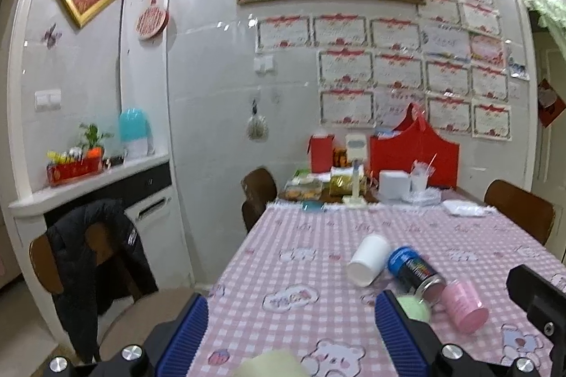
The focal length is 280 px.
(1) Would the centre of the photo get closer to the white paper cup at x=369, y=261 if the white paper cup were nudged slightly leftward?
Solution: yes
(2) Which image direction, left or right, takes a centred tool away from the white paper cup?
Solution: left
